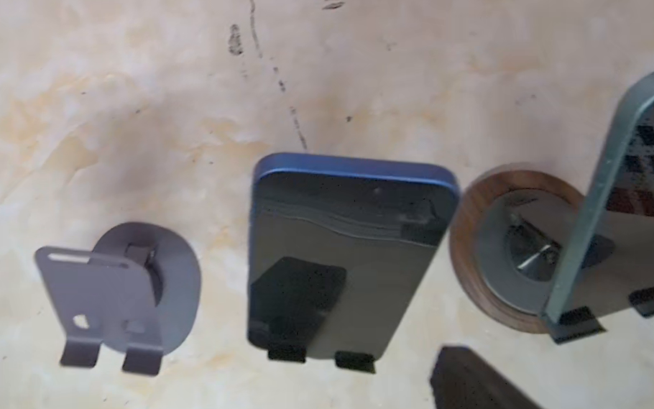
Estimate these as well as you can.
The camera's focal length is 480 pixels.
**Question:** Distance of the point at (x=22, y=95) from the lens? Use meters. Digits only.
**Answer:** 0.314

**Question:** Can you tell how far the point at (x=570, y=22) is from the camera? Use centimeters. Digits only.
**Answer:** 36.7

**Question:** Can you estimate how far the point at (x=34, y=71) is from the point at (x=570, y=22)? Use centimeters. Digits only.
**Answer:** 38.2

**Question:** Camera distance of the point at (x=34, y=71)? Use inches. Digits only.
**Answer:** 12.4

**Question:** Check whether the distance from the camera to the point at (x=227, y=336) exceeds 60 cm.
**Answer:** No

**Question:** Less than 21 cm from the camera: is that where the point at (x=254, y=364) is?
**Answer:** No

